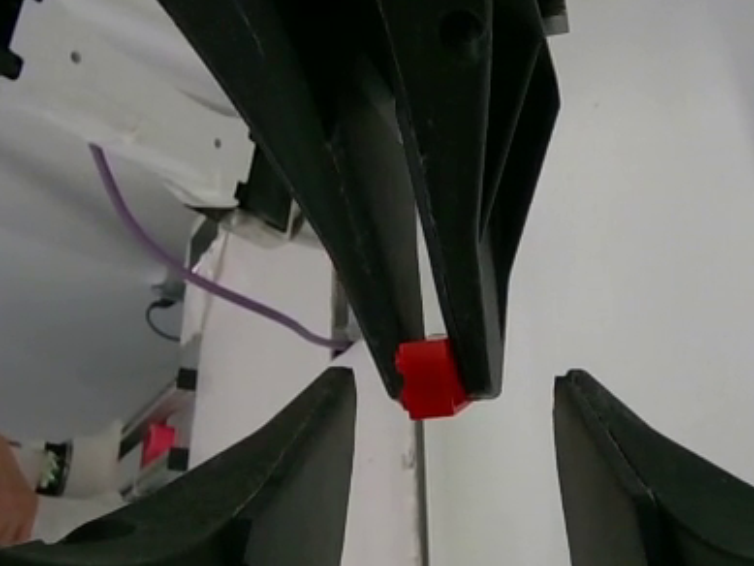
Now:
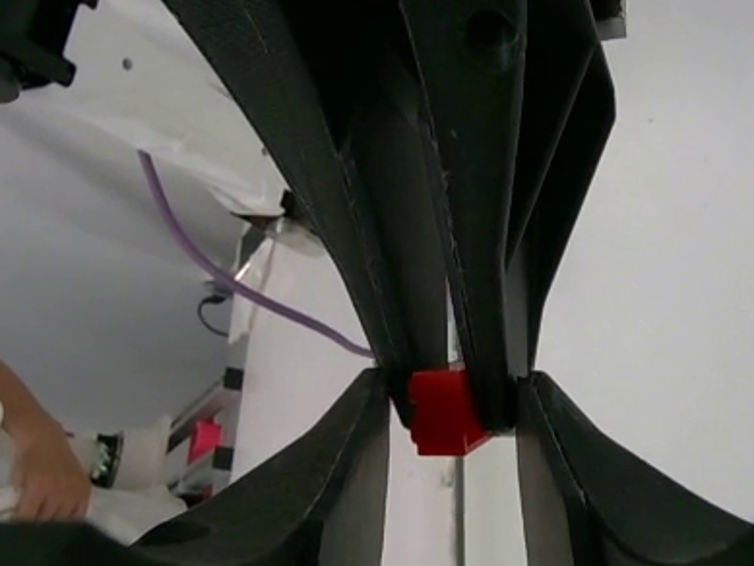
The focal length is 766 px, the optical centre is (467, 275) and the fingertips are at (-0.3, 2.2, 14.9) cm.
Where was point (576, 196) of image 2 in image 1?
[530, 178]
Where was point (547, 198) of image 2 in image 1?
[506, 181]
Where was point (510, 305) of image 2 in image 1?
[485, 275]
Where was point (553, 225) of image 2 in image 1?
[511, 209]
